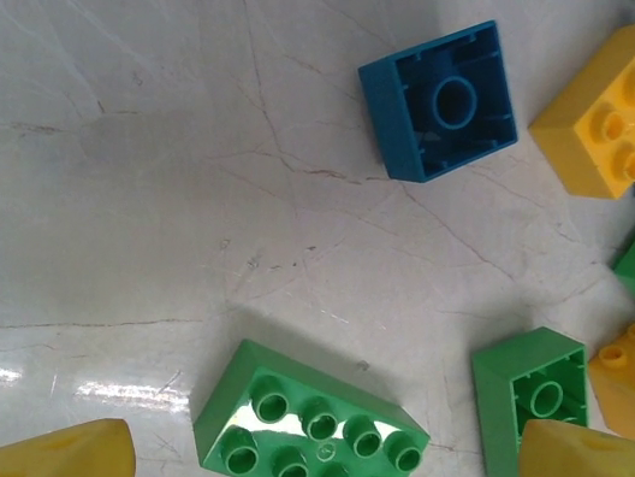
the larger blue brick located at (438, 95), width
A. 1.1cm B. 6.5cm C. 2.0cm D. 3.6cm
D. 3.6cm
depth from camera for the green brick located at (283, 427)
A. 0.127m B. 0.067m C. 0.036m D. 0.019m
A. 0.127m
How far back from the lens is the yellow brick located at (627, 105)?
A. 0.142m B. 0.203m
A. 0.142m
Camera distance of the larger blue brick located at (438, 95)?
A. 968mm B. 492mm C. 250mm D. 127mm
D. 127mm
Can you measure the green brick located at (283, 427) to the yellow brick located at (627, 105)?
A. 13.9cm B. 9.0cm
A. 13.9cm
